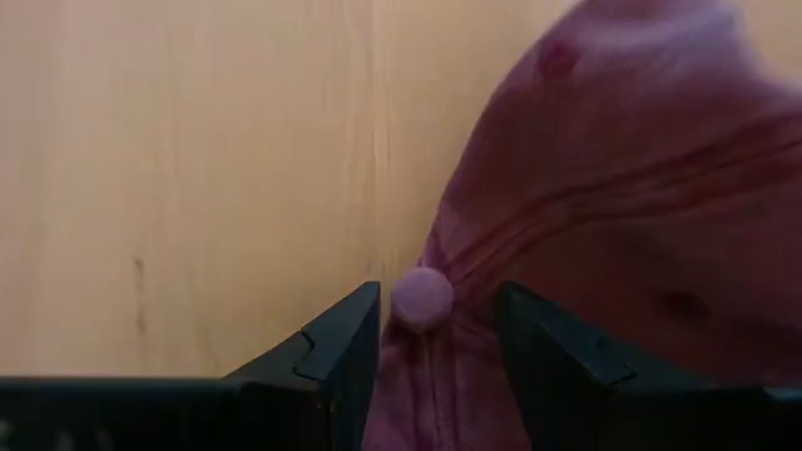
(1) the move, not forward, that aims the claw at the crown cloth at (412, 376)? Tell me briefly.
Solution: The move is 0.8 centimeters left and 1.8 centimeters down.
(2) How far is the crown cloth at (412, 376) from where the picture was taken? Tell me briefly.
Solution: Its depth is about 10.7 centimeters.
